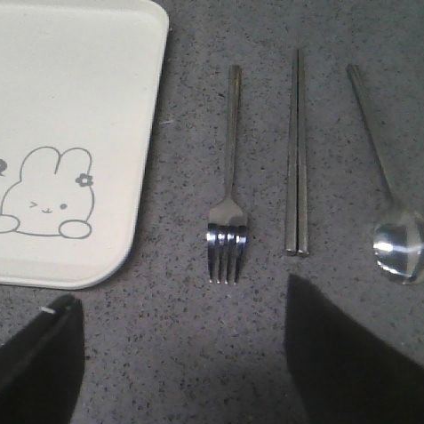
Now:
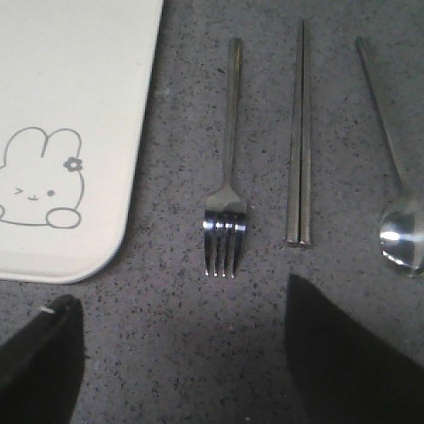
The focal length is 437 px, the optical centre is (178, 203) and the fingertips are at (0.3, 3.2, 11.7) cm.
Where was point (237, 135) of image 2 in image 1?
[237, 153]
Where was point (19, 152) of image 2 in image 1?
[33, 169]
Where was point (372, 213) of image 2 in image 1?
[365, 225]
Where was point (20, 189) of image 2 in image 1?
[35, 203]
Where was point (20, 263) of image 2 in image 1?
[34, 271]
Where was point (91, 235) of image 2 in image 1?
[100, 244]
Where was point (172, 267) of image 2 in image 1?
[178, 274]
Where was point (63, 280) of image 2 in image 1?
[74, 286]
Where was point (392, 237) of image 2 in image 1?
[385, 248]
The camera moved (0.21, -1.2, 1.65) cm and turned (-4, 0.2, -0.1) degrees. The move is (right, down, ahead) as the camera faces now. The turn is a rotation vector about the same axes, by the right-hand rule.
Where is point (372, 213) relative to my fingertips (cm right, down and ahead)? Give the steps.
In image 1: (365, 225)
Lens distortion: small, but the point shifts too little to triangulate reliably
Depth ≈ 26.2 cm
Right of the camera = (x − centre x) × depth ÷ focal length = (372 − 178) × 26.2 ÷ 437 = 11.6 cm
Down from the camera = (y − centre y) × depth ÷ focal length = (213 − 203) × 26.2 ÷ 437 = 0.6 cm
Offset = (right, down, depth) − fingertips = (11.6, 0.6, 26.2) − (0.3, 3.2, 11.7) = (11.3, -2.6, 14.5) cm
Between the fingers? no
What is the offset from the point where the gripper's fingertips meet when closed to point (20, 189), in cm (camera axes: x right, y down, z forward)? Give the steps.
In image 1: (35, 203)
Lens distortion: small
Without the rotation = (35, 203) rotated by (4, -0.2, 0.1) degrees = (33, 172)
Parallax in y = 172 − 189 = -17 px
Pixels from centre = 172 − 203 = -31 px
Depth = (focal length × move down − pixels from centre × move ahead) ÷ parallax = (437 × (-1.2) − (-31) × 1.65) ÷ (-17) = (-524.4 − (-51.15)) ÷ (-17) = -473.25 ÷ (-17) = 27.8 cm
Right of the camera = (x − centre x) × depth ÷ focal length = (20 − 178) × 27.8 ÷ 437 = -10.1 cm
Down from the camera = (y − centre y) × depth ÷ focal length = (189 − 203) × 27.8 ÷ 437 = -0.9 cm
Offset = (right, down, depth) − fingertips = (-10.1, -0.9, 27.8) − (0.3, 3.2, 11.7) = (-10.4, -4.1, 16.1) cm
Between the fingers? no
